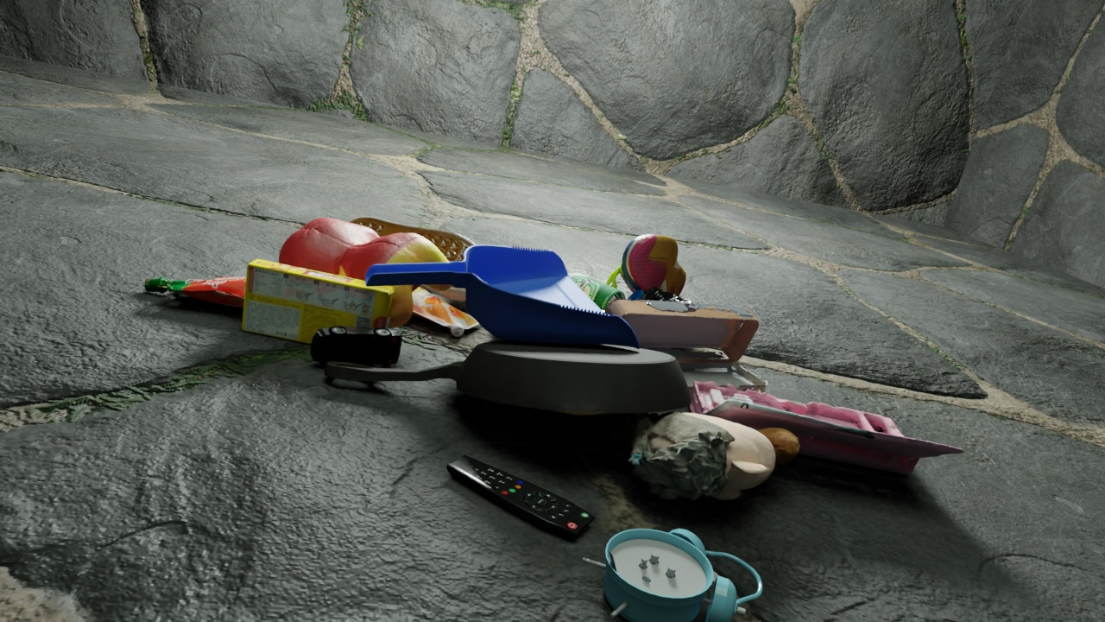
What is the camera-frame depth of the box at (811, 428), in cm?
81.6
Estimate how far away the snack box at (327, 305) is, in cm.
84.2
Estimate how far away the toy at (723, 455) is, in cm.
69.9
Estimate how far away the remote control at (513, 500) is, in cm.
63.2
